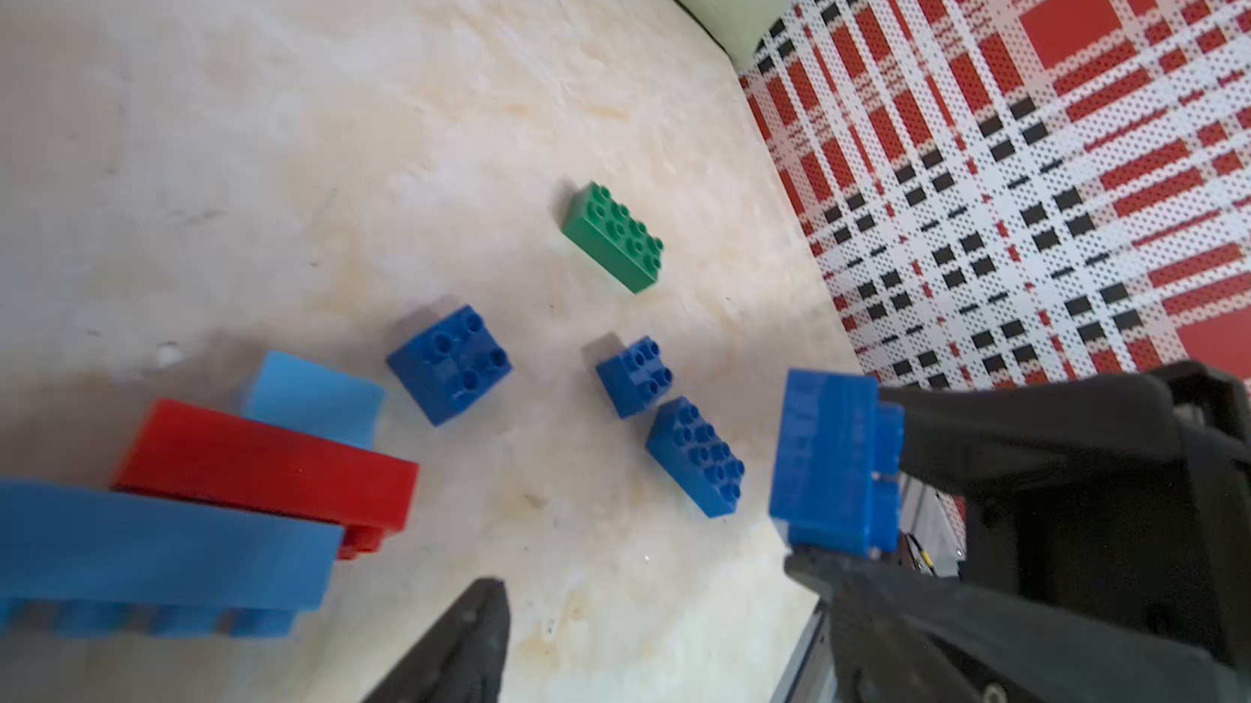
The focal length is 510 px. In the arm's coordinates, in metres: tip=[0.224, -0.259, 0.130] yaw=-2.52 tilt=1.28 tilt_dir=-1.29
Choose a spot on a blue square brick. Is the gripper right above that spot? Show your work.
Blue square brick: pixel (831, 463)
Spot straight below the gripper: (382, 656)
Error right in the picture: about 0.017 m
Error up in the picture: about 0.022 m
Picture right, in the arm's axes = (cos(yaw), sin(yaw)) = (cos(-2.52), sin(-2.52)) = (-0.813, -0.582)
Picture up, in the arm's axes = (-sin(yaw), cos(yaw)) = (0.582, -0.813)
Move = error right * picture right + error up * picture up = 0.017 * (-0.813, -0.582) + 0.022 * (0.582, -0.813) = (-0.001, -0.028) m
Goal = tip + move = (0.224, -0.259) + (-0.001, -0.028) = (0.223, -0.287) m
Distance to move = sqrt((-0.001)^2 + (-0.028)^2) = 0.028 m
Lined up (within 0.02 m)? 0.028 >= 0.02, so no
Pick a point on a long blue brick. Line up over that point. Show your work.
Long blue brick: pixel (696, 459)
Spot straight below the gripper: (382, 656)
Error right in the picture: about 0.131 m
Error up in the picture: about 0.094 m
Picture right, in the arm's axes = (cos(yaw), sin(yaw)) = (cos(-2.52), sin(-2.52)) = (-0.813, -0.582)
Picture up, in the arm's axes = (-sin(yaw), cos(yaw)) = (0.582, -0.813)
Move = error right * picture right + error up * picture up = 0.131 * (-0.813, -0.582) + 0.094 * (0.582, -0.813) = (-0.052, -0.153) m
Goal = tip + move = (0.224, -0.259) + (-0.052, -0.153) = (0.172, -0.412) m
Distance to move = sqrt((-0.052)^2 + (-0.153)^2) = 0.162 m
Lined up to begin with (within 0.02 m)? 0.162 >= 0.02, so no
